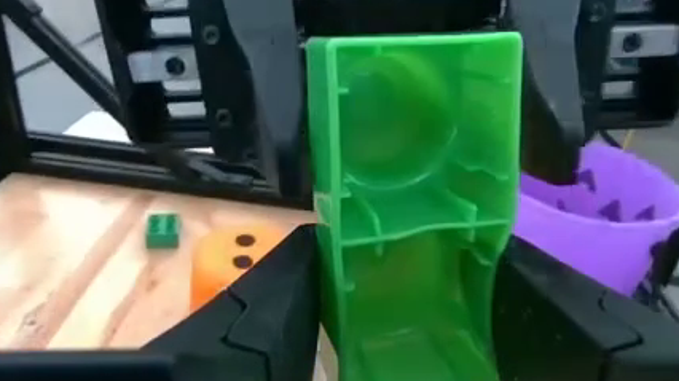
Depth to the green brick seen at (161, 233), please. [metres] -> 0.527 metres
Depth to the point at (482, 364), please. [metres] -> 0.101 metres
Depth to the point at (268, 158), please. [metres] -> 0.109 metres
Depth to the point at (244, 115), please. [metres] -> 0.159 metres
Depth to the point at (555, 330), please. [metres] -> 0.070 metres
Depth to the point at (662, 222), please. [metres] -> 0.407 metres
